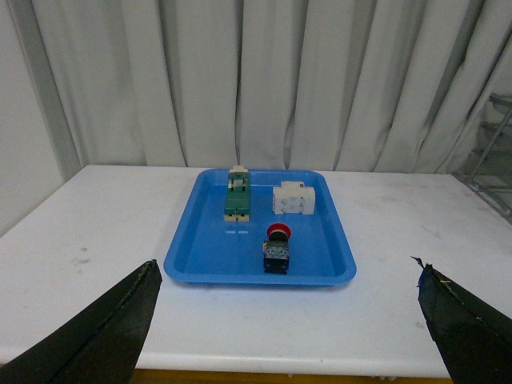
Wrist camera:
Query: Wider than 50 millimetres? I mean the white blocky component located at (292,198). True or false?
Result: True.
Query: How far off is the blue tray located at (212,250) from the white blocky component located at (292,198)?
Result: 173 millimetres.
